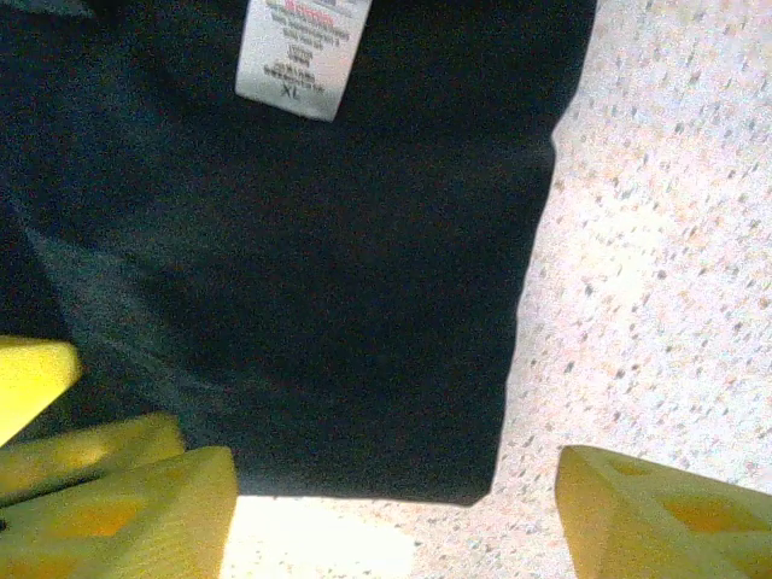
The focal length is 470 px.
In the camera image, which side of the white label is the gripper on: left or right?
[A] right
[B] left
A
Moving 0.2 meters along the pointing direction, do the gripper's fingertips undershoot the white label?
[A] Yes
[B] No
B
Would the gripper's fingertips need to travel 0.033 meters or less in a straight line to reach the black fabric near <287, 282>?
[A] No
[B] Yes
A
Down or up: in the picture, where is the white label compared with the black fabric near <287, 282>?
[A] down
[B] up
B
